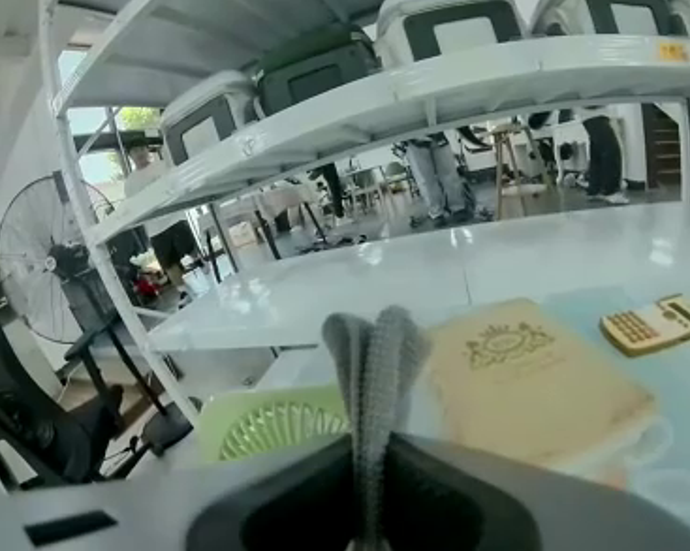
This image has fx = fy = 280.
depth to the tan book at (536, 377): 8.2 in.
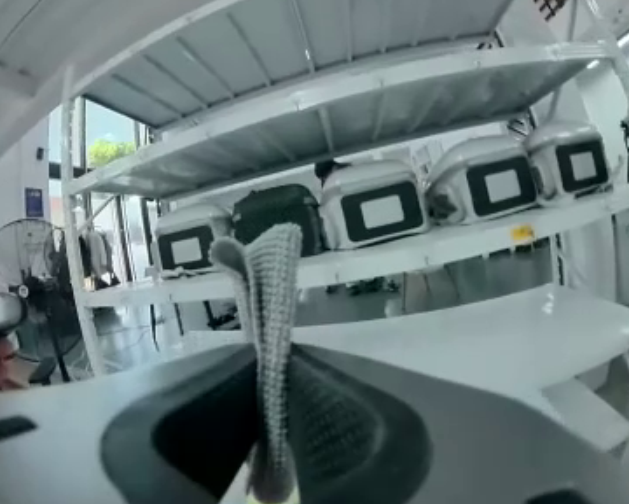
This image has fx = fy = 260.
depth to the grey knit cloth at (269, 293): 4.0 in.
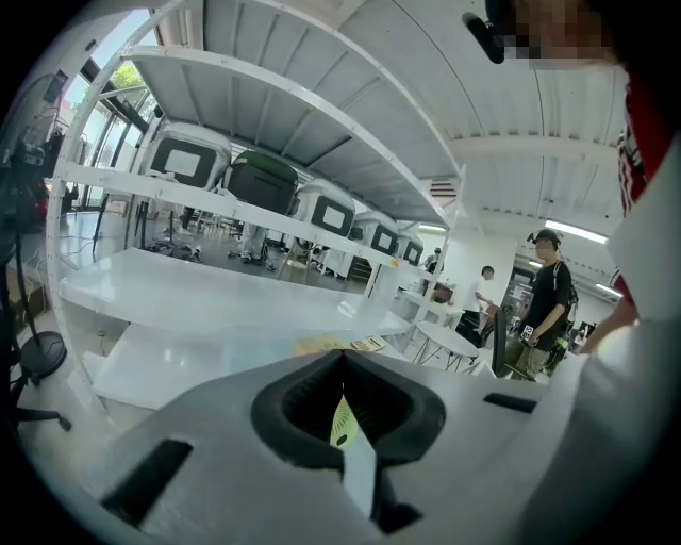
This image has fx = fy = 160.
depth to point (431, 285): 45.1 in.
